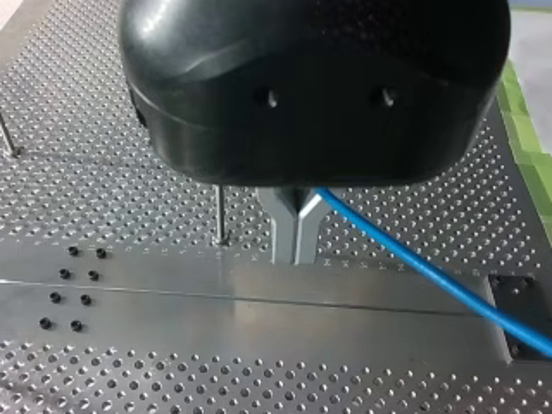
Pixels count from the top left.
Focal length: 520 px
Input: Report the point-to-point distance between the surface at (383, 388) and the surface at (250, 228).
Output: The distance is about 8.9 inches.
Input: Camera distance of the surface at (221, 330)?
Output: Looks like 20.0 inches.
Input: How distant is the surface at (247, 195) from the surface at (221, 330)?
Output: About 7.5 inches, straight-line.
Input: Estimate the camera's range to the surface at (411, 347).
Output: It's 20.1 inches away.
